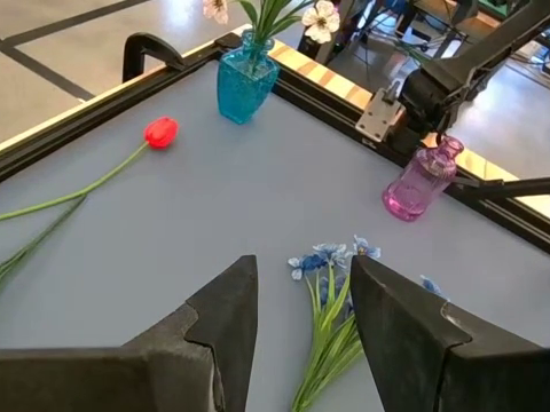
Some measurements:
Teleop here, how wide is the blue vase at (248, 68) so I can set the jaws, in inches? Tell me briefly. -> The breadth of the blue vase at (248, 68) is about 3.2in.
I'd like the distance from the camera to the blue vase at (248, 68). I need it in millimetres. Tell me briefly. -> In camera coordinates, the blue vase at (248, 68) has a depth of 504mm.
